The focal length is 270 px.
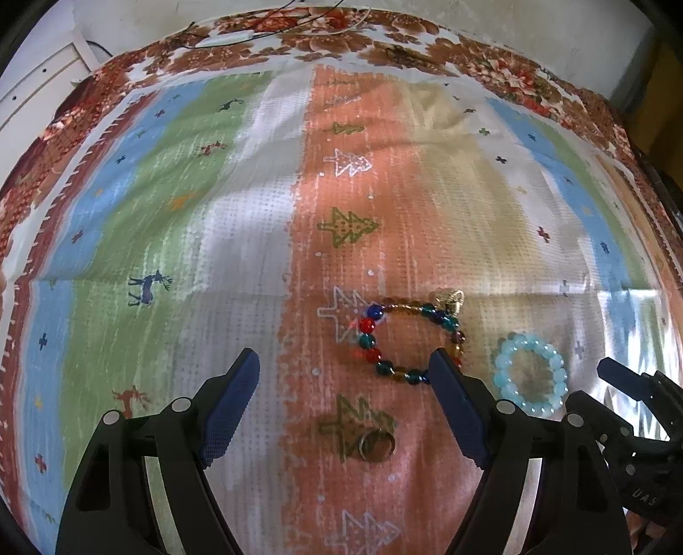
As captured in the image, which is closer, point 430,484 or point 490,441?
point 490,441

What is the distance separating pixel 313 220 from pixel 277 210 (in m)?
0.028

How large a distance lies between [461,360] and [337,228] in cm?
12.2

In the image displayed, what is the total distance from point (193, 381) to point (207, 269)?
0.073 meters

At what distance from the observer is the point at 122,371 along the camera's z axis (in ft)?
0.398

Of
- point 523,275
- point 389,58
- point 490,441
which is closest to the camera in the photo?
point 490,441

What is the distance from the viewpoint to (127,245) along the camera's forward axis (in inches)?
6.48

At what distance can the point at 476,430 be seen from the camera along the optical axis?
0.064m

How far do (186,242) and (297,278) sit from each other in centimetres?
8.8

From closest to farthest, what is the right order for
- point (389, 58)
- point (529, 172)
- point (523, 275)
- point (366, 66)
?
point (523, 275) < point (529, 172) < point (366, 66) < point (389, 58)

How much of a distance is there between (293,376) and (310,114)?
26.6 cm

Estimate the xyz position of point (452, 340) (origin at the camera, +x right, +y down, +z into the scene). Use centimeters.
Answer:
(7.0, 3.9, 15.5)

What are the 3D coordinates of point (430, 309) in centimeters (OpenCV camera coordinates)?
(5.6, 2.0, 16.1)

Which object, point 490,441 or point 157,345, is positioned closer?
point 490,441

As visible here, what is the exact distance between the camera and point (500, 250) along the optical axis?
0.623ft

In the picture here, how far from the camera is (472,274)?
0.177m

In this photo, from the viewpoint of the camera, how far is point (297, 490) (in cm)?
10.6

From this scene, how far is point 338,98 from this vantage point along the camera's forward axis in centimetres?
28.3

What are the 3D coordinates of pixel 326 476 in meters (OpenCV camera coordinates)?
(-0.008, 0.103, 0.112)

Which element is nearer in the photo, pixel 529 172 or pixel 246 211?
pixel 246 211

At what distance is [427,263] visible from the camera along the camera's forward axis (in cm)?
18.0

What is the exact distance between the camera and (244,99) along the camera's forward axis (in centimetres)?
27.3

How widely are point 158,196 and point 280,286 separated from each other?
0.492 ft
